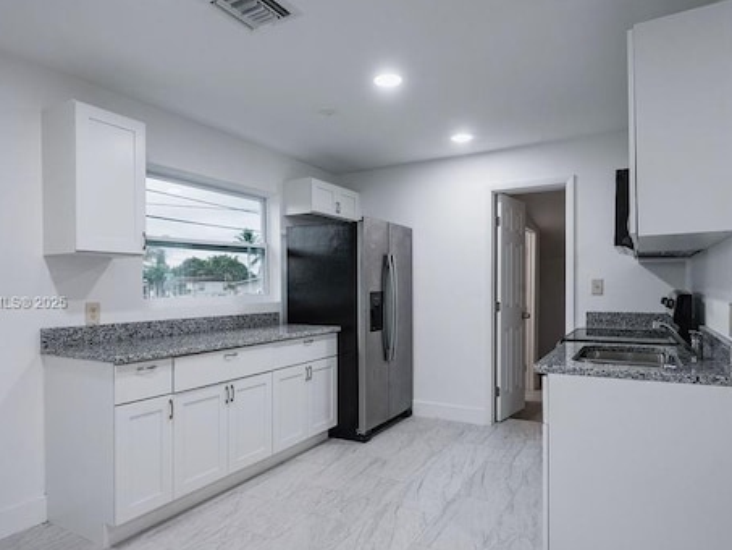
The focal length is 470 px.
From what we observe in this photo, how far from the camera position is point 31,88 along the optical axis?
8.49ft

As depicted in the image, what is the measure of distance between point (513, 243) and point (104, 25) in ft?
11.7

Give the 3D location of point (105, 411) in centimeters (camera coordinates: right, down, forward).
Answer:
(-122, 64, 220)

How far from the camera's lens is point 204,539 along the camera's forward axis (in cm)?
225

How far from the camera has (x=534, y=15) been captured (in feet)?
7.11

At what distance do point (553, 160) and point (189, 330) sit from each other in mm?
3172

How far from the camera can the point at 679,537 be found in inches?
61.9

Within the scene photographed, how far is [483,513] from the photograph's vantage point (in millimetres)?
2494

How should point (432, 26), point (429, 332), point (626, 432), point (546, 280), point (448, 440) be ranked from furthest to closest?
point (546, 280) → point (429, 332) → point (448, 440) → point (432, 26) → point (626, 432)

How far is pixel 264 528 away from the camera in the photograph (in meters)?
2.35

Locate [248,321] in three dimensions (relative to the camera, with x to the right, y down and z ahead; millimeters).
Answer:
(-940, 376, 3777)

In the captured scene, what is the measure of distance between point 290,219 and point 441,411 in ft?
7.44

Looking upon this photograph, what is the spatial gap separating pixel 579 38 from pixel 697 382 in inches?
67.0

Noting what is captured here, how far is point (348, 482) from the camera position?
290 cm

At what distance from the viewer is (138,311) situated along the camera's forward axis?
3.00m

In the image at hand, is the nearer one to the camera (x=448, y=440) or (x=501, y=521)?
(x=501, y=521)

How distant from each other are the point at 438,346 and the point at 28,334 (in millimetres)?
3135

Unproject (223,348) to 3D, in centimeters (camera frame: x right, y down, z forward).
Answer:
(-82, 43, 273)

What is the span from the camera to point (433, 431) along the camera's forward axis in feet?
13.1

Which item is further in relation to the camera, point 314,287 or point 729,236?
point 314,287

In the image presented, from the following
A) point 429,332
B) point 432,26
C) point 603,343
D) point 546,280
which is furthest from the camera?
point 546,280

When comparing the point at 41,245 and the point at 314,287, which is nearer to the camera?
the point at 41,245

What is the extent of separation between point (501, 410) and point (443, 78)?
2860 mm
